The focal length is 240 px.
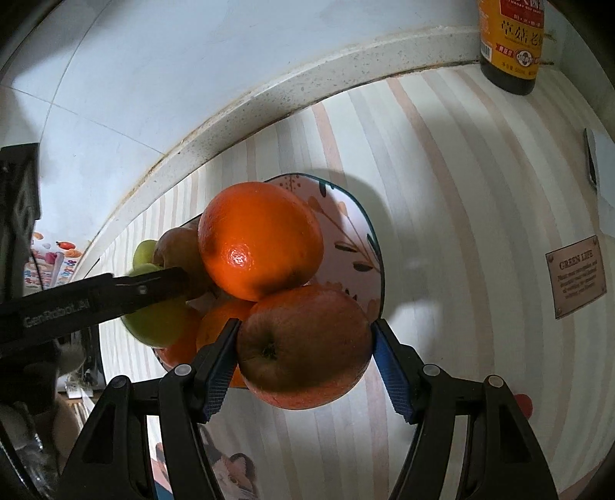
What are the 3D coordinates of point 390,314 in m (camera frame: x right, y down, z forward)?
(0.056, 0.035, 0.150)

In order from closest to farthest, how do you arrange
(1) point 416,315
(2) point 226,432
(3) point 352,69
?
1. (1) point 416,315
2. (3) point 352,69
3. (2) point 226,432

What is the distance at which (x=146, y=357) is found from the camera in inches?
10.84

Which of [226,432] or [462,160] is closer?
[462,160]

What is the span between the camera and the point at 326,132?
0.19 metres

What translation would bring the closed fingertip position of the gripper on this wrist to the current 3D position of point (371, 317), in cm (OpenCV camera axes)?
(3.6, -0.4, 0.1)

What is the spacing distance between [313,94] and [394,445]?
0.32 metres

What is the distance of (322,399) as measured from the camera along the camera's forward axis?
0.286ft

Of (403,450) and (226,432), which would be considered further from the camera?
(226,432)

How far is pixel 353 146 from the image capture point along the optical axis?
18.0 centimetres

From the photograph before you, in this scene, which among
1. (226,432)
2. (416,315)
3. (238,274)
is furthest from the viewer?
(226,432)

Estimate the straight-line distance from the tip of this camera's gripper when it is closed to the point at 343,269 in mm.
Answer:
48

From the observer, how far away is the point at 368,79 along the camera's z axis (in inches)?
7.12

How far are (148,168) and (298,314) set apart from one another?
0.31m

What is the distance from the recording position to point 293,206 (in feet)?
0.41

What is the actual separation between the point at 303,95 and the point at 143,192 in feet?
0.88

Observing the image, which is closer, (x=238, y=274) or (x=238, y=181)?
(x=238, y=274)

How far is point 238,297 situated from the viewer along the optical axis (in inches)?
5.40

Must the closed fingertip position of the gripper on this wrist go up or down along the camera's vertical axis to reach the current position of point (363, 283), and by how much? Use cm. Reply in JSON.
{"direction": "up", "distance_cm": 2.3}

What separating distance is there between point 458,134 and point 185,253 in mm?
238

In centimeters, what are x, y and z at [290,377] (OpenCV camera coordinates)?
(-0.6, 4.4, 8.3)

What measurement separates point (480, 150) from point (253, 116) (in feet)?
0.72

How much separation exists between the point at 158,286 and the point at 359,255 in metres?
0.12

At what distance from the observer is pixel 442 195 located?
144 millimetres

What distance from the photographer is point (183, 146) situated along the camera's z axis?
23.2 centimetres

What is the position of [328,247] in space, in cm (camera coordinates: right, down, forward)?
(1.5, -1.0, 16.7)

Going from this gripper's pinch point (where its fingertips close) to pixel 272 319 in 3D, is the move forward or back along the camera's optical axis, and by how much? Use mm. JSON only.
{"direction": "back", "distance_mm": 37}
